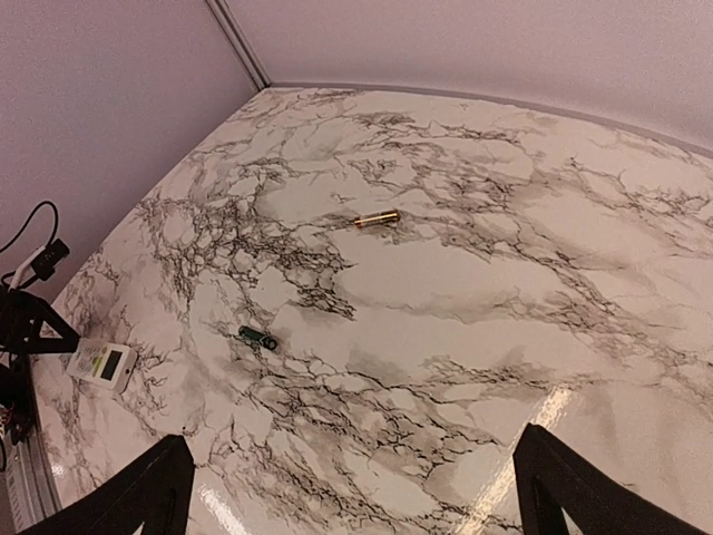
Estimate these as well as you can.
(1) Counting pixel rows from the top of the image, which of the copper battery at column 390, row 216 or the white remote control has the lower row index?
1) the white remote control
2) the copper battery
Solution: 2
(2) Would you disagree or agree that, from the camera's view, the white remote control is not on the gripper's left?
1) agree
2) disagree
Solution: 2
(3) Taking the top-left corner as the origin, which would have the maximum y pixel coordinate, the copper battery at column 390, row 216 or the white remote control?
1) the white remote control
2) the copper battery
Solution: 1
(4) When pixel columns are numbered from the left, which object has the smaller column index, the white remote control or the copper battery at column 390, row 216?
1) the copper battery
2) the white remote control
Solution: 2
